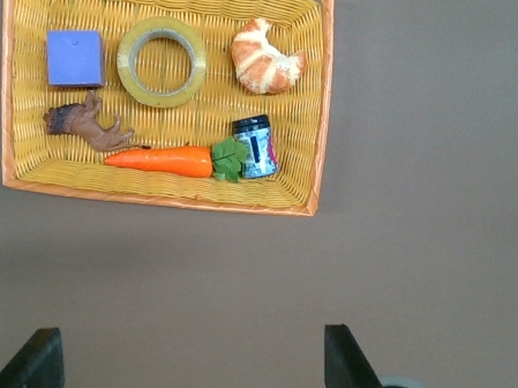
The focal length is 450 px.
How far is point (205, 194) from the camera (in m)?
0.577
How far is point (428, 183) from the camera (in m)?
0.654
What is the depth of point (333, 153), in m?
0.636
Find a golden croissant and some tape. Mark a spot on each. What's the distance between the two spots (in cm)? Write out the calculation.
Golden croissant: pixel (265, 71), depth ≈ 56.5 cm
Tape: pixel (160, 27), depth ≈ 54.9 cm
Difference in the image plane ≈ 14.0 cm
Depth difference = 56.5 - 54.9 = 1.6 cm
Straight-line distance = √(difference in the image plane² + depth difference²) = √(14.0² + 1.6²) = 14.1 cm
